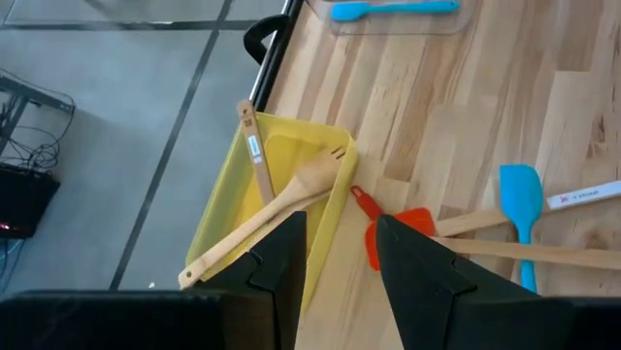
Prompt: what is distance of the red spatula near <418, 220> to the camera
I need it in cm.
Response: 37.0 cm

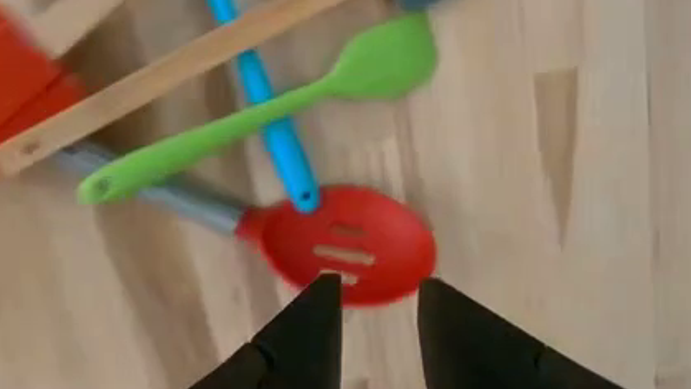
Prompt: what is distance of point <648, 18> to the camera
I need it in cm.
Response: 34.8 cm

